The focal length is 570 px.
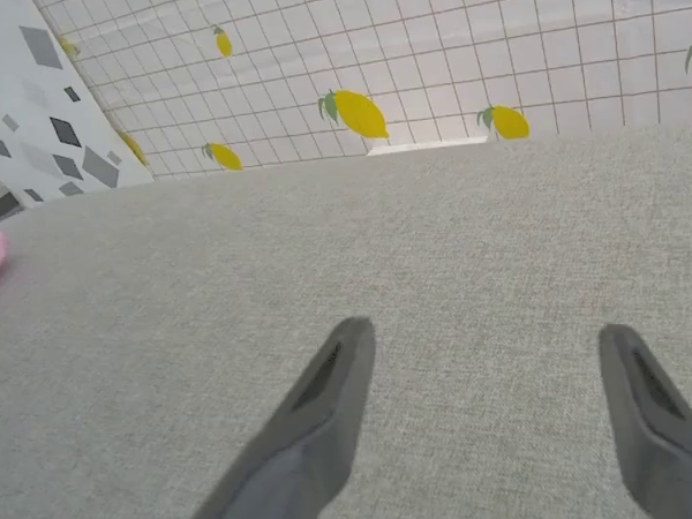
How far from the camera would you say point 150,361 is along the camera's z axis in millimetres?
265

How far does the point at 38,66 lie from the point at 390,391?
1310mm

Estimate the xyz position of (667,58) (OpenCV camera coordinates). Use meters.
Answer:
(0.409, -0.261, 0.673)

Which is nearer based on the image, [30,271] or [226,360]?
[226,360]

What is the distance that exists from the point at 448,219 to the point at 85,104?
118.8 centimetres

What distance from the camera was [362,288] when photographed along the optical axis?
0.25 m

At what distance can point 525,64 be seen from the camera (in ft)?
2.55

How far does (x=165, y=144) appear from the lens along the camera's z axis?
1.25 meters

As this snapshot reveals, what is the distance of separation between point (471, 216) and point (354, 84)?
0.72 metres

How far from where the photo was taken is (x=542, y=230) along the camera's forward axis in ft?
0.78

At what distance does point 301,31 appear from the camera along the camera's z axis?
926 mm

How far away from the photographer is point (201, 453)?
20.5 centimetres

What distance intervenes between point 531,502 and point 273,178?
0.32m

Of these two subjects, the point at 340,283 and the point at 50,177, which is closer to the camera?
the point at 340,283

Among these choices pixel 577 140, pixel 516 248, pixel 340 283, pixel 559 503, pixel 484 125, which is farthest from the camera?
pixel 484 125

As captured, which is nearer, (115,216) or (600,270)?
(600,270)

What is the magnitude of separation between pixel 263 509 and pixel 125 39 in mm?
1180

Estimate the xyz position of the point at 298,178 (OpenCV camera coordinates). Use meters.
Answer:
(-0.030, -0.055, 0.405)

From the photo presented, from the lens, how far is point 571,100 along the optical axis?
2.536ft

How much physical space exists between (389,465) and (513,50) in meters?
0.73

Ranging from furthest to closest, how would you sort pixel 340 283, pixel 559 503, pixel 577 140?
pixel 577 140
pixel 340 283
pixel 559 503

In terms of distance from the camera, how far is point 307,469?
7.9 centimetres

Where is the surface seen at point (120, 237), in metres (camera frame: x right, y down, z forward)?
(-0.145, -0.014, 0.414)
